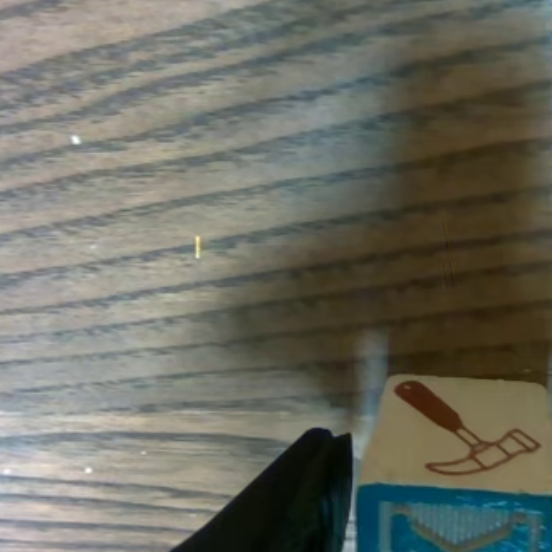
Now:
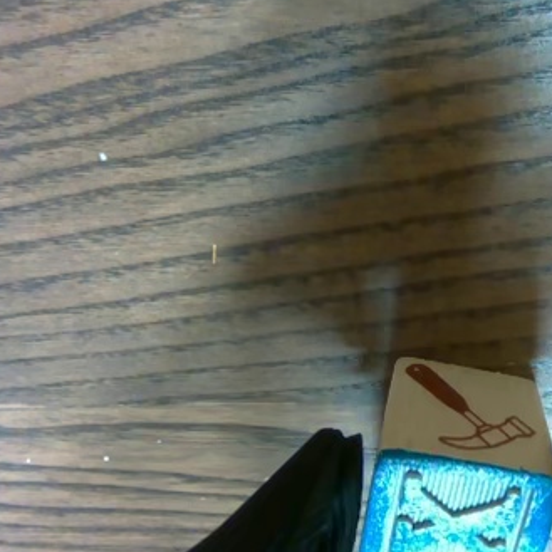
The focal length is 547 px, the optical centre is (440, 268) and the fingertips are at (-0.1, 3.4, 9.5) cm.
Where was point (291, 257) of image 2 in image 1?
[280, 250]
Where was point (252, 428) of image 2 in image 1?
[243, 439]
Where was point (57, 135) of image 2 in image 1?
[27, 116]
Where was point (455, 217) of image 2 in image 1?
[462, 204]
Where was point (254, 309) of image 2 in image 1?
[241, 309]
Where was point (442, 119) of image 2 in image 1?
[446, 93]
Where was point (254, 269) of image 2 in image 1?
[240, 263]
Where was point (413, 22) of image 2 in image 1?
out of view
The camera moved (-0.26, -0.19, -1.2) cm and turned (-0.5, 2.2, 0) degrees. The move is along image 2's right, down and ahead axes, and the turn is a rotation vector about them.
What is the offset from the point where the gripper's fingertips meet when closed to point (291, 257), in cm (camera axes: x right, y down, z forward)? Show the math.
Match in image 1: (280, 250)
Lens distortion: small
Without the rotation = (280, 250) rotated by (0.5, -2.2, 0) degrees = (257, 245)
Shift in x = 257 - 291 = -34 px
Pixels from centre = 257 - 440 = -183 px
Depth = (focal length * move right - pixels from centre * move ahead) / shift = (547 * (-0.26) - (-183) * (-1.2)) / (-34) = (-142.22 - 219.6) / (-34) = -361.82 / (-34) = 10.6 cm
Right of the camera = (x - centre x) * depth / focal length = (291 - 440) * 10.6 / 547 = -2.9 cm
Down from the camera = (y - centre y) * depth / focal length = (257 - 268) * 10.6 / 547 = -0.2 cm
From the fingertips = (right, down, depth) - fingertips = (-2.9, -0.2, 10.6) - (-0.1, 3.4, 9.5) = (-2.8, -3.6, 1.1) cm
Between the fingers? no
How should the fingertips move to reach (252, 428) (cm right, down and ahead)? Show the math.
Match in image 1: (243, 439)
Lens distortion: small
Without the rotation = (243, 439) rotated by (0.5, -2.2, 0) degrees = (220, 436)
Shift in x = 220 - 252 = -32 px
Pixels from centre = 220 - 440 = -220 px
Depth = (focal length * move right - pixels from centre * move ahead) / shift = (547 * (-0.26) - (-220) * (-1.2)) / (-32) = (-142.22 - 264) / (-32) = -406.22 / (-32) = 12.7 cm
Right of the camera = (x - centre x) * depth / focal length = (252 - 440) * 12.7 / 547 = -4.4 cm
Down from the camera = (y - centre y) * depth / focal length = (428 - 268) * 12.7 / 547 = 3.7 cm
From the fingertips = (right, down, depth) - fingertips = (-4.4, 3.7, 12.7) - (-0.1, 3.4, 9.5) = (-4.3, 0.3, 3.2) cm
Between the fingers? no
